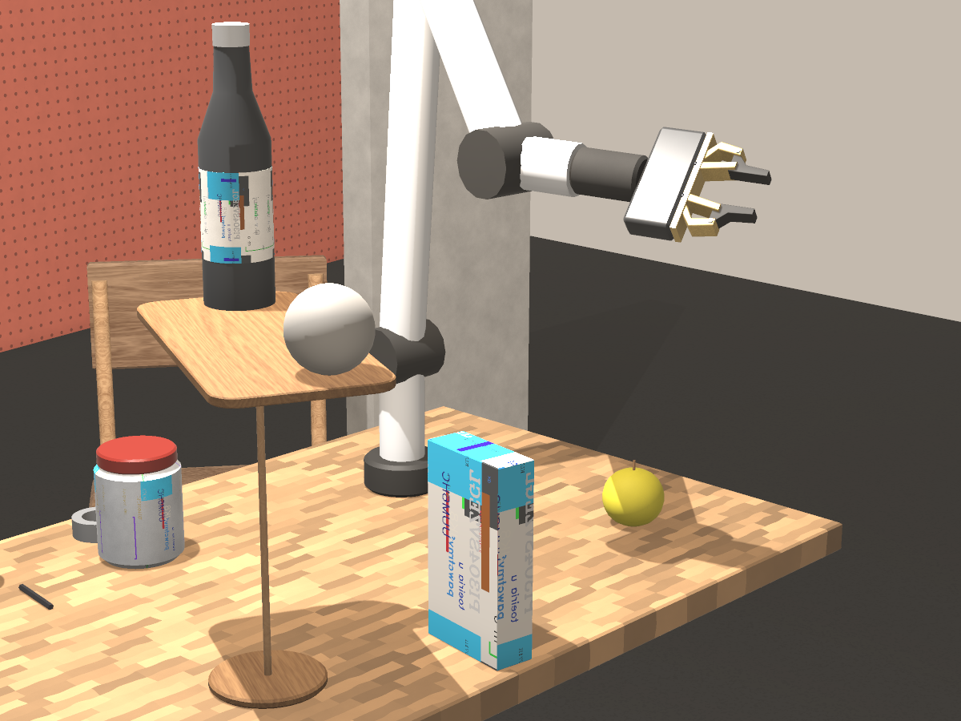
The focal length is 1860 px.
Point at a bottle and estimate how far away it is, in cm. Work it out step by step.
Position in the image: (235, 183)
Edge pixels: (230, 22), (239, 310)
Span in pixels = √((239 - 230)² + (310 - 22)²) = 288 px
Physical span ≈ 23.3 cm
Distance from the camera = focal length × physical span / span in pixels = 1860 × 23.3 / 288 = 150.5 cm
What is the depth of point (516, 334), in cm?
401.9
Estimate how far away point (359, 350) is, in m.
1.335
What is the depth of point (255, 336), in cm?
146.2
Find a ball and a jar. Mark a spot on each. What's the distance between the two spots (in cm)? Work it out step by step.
Ball: at (329, 329), depth ≈ 132.0 cm
Jar: at (138, 501), depth ≈ 174.4 cm
Gap in the image plane ≈ 26.3 cm
Depth gap = 174.4 - 132.0 = 42.4 cm
Total distance = √(gap in the image plane² + depth gap²) = √(26.3² + 42.4²) = 49.9 cm
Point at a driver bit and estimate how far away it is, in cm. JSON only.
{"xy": [36, 597], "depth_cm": 169.2}
